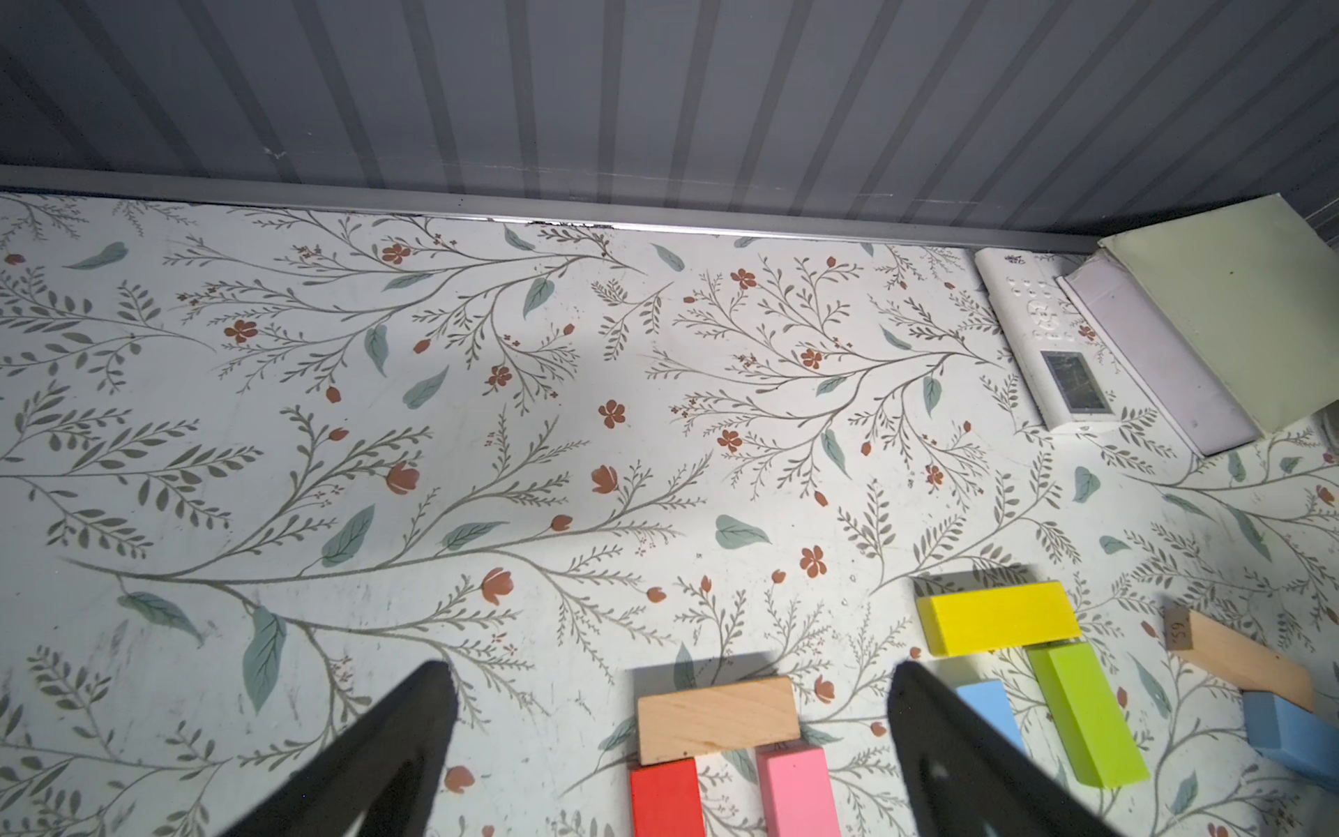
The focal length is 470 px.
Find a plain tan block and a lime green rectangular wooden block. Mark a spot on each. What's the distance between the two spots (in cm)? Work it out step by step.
Plain tan block: at (736, 716), depth ≈ 21.7 cm
Lime green rectangular wooden block: at (1104, 754), depth ≈ 24.0 cm
Difference across the image ≈ 19.4 cm
Depth difference = 24.0 - 21.7 = 2.3 cm
Straight-line distance = √(difference across the image² + depth difference²) = √(19.4² + 2.3²) = 19.5 cm
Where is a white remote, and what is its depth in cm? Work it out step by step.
Location: (1053, 353)
Opposite edges: (1007, 250), (1089, 431)
Size in the image = √((1089 - 1007)² + (431 - 250)²) = 199 px
True size ≈ 15.3 cm
Depth = focal length · true size / size in the image = 470 · 15.3 / 199 = 36.1 cm
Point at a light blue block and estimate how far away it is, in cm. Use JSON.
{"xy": [983, 695], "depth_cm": 24.1}
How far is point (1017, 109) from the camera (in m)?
0.363
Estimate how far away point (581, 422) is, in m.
0.281
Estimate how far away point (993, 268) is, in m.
0.386
